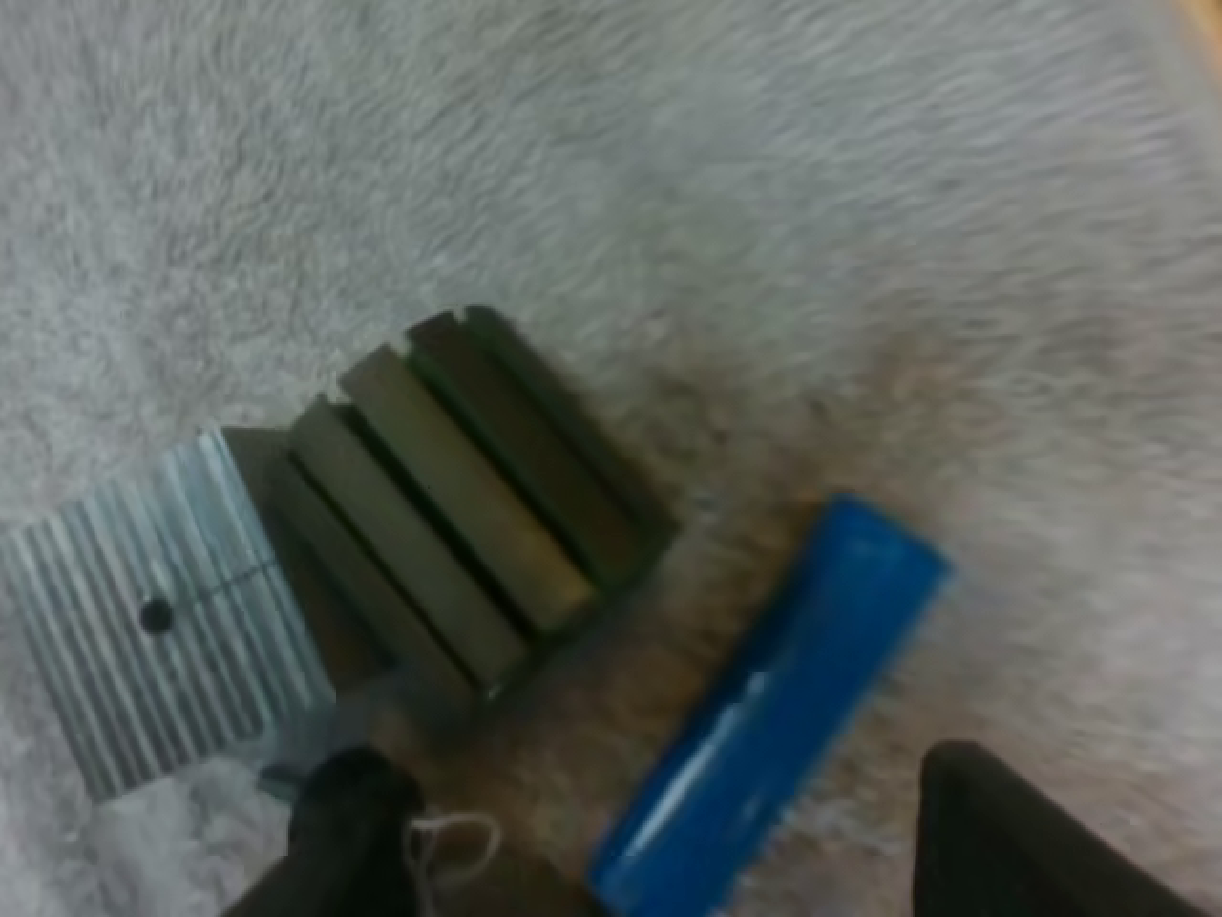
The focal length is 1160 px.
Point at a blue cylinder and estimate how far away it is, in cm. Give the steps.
Location: (774, 709)
Edge pixels: (710, 688), (820, 761)
Span in pixels = √((820 − 710)² + (761 − 688)²) = 132 px
True span ≈ 1.7 cm
Depth = focal length × true span / span in pixels = 1160 × 1.7 / 132 = 14.9 cm
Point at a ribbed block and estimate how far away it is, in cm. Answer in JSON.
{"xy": [480, 505], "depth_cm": 14.1}
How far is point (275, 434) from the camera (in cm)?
16.7
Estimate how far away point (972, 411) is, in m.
0.16
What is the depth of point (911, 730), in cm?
16.2
